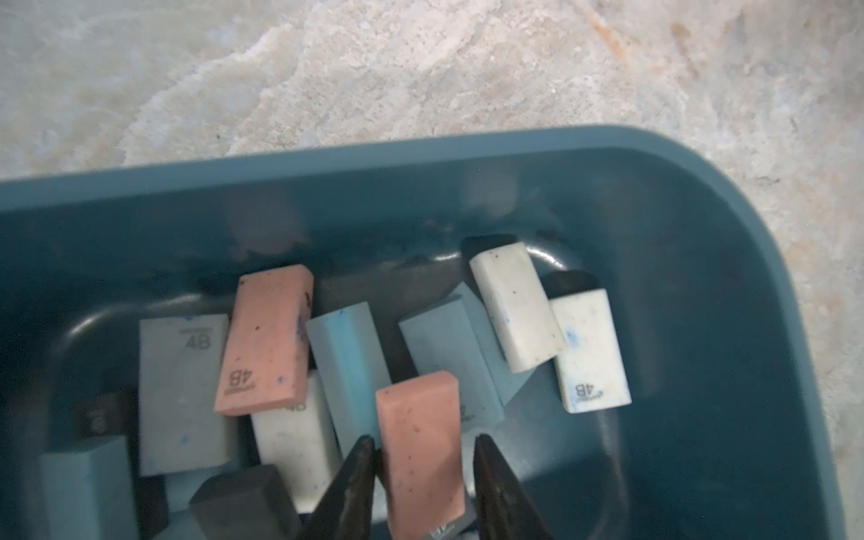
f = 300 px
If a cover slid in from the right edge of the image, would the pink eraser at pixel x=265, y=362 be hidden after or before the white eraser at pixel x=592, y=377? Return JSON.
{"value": "after"}
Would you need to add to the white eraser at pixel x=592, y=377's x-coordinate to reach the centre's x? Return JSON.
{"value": "no"}
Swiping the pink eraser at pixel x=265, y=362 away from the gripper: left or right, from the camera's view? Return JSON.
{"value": "left"}
